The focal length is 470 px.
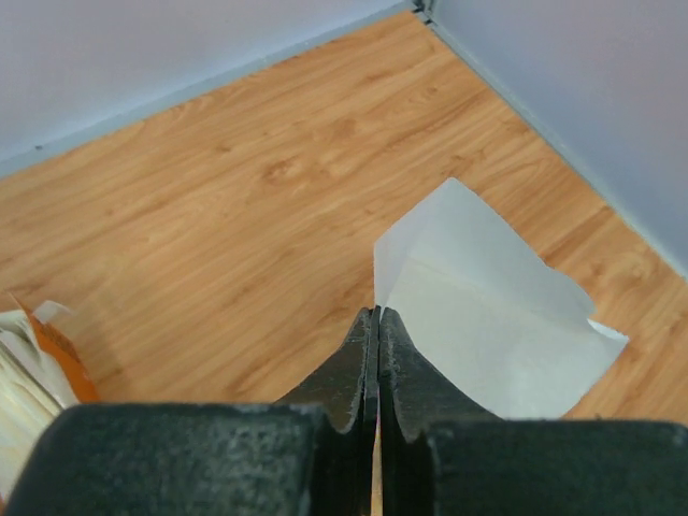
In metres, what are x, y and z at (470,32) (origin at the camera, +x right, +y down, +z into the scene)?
(0.214, -0.380, 0.769)

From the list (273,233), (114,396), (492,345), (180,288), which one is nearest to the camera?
(492,345)

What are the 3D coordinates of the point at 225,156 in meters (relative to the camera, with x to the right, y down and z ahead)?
(-0.145, -0.125, 0.589)

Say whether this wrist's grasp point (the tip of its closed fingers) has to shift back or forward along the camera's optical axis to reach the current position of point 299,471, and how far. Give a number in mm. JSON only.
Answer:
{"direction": "back", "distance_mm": 117}

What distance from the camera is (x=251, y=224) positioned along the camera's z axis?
553 millimetres

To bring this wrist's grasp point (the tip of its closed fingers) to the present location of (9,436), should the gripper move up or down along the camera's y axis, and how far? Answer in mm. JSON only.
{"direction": "down", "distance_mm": 102}

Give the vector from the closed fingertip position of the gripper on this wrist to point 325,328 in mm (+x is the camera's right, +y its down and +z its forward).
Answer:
(-31, 58, 362)

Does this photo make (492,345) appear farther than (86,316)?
No

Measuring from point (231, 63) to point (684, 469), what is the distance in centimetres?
69.7

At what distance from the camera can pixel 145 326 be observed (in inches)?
19.25

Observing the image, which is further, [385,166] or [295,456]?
[385,166]

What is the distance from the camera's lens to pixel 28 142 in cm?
55.9

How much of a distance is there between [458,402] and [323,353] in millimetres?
430

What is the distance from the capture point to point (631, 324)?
1.842ft

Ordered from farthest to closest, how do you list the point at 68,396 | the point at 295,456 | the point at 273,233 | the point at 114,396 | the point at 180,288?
the point at 273,233
the point at 180,288
the point at 114,396
the point at 68,396
the point at 295,456

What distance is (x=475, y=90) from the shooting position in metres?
0.70

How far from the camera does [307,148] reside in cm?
61.0

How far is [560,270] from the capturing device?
1.908ft

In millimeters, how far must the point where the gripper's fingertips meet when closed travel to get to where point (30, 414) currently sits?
307

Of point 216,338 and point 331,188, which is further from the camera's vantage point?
point 331,188

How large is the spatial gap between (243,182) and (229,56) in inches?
7.53

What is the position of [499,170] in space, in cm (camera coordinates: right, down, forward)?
(21.8, -12.3, 63.8)

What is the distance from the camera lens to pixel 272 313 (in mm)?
511

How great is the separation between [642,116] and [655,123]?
0.02 metres

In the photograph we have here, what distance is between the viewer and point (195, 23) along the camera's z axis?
1.871 ft

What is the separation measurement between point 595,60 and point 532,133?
0.13 metres

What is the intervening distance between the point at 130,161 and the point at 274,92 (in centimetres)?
20.6
